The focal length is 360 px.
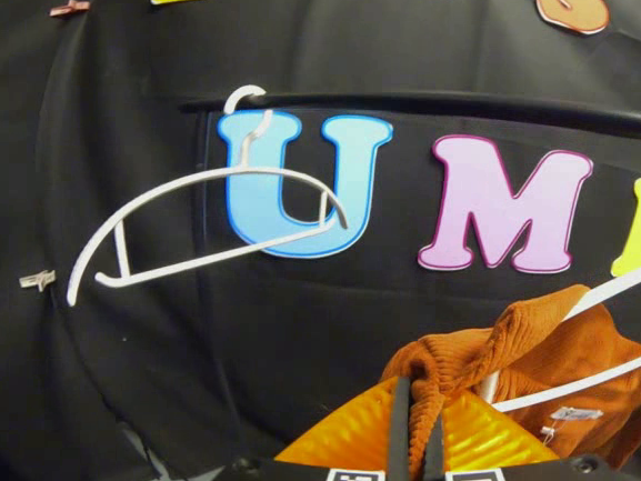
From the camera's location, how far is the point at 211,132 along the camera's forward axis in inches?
24.16

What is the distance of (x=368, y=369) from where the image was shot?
77.1 cm

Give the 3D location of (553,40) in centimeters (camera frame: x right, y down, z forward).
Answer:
(46.8, -49.3, 52.1)

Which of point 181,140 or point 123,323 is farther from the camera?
point 123,323

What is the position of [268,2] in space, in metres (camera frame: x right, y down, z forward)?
(-0.147, -0.530, 0.566)

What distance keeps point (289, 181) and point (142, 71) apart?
439 millimetres

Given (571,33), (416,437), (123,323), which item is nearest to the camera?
(416,437)

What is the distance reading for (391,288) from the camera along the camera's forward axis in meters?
0.689

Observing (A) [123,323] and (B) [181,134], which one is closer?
(B) [181,134]

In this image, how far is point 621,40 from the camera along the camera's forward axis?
0.476 m

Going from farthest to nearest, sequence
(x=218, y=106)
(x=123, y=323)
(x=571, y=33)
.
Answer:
1. (x=123, y=323)
2. (x=571, y=33)
3. (x=218, y=106)

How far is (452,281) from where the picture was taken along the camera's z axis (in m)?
0.673

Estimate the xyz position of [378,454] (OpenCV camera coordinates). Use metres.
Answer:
(0.011, 0.068, 0.082)

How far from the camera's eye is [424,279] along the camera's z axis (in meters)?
0.677

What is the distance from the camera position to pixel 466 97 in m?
0.190

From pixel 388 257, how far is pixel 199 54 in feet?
1.979

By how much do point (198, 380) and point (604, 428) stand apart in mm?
940

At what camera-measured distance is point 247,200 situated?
0.657 metres

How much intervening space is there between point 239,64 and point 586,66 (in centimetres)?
74.6

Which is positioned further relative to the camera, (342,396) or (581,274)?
(342,396)

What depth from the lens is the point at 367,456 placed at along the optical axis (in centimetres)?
8.1

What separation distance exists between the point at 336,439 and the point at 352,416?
0.051 ft

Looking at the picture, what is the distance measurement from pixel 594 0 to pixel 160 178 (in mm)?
1098
